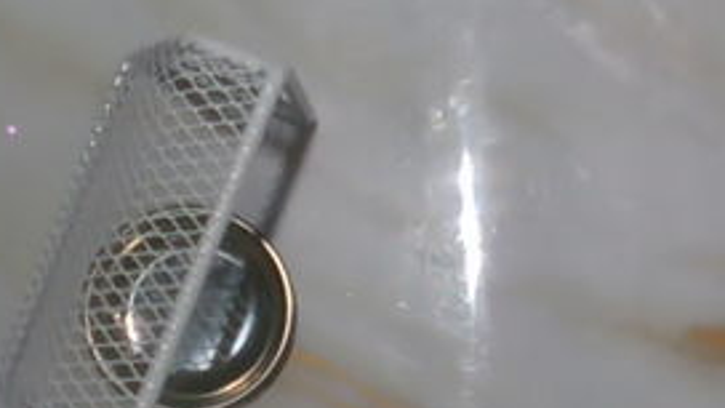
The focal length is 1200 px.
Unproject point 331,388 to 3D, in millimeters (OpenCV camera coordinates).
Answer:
(-9, 55, 355)

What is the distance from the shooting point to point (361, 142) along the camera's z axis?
0.36m

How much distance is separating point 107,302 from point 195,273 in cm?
7.2

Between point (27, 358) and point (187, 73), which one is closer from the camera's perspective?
point (187, 73)

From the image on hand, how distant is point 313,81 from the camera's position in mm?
369

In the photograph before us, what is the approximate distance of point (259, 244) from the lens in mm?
359

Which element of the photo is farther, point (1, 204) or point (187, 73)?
point (1, 204)

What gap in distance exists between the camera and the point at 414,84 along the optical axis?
14.44 inches

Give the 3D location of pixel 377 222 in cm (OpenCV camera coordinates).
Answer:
(0.4, 0.6, 36.1)

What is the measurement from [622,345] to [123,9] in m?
0.18

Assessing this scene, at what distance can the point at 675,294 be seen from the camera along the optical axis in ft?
1.16

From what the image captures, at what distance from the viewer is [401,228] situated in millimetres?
361

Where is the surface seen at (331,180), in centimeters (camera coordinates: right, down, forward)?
(-0.9, -0.7, 36.4)

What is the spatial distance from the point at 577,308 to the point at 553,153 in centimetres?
4.7

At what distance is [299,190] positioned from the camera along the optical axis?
364mm

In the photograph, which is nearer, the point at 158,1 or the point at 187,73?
the point at 187,73

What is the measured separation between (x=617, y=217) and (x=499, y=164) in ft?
0.13

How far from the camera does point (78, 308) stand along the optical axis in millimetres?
359

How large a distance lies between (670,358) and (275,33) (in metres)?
0.15

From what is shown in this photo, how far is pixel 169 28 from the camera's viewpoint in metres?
0.37

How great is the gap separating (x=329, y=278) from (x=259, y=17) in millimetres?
82
